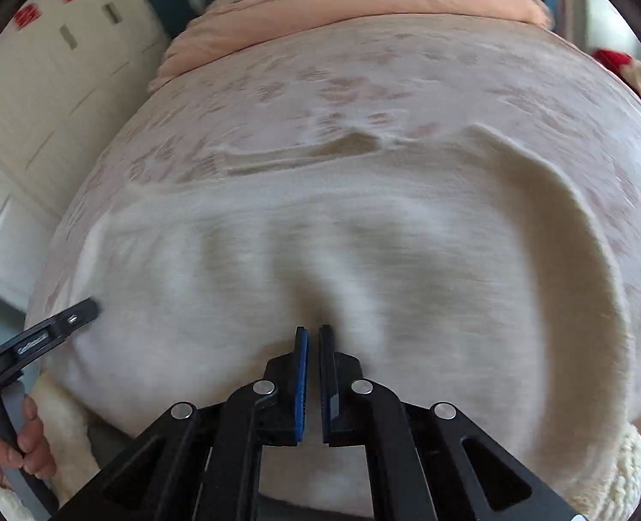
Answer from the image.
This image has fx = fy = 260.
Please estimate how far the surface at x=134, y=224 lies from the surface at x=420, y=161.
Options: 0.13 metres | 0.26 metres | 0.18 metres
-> 0.26 metres
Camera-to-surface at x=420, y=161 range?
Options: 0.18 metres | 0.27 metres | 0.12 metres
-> 0.18 metres
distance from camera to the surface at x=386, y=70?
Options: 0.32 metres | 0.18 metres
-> 0.32 metres
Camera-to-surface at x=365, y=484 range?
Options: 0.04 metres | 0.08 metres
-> 0.08 metres
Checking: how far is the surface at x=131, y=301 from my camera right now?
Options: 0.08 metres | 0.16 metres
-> 0.16 metres
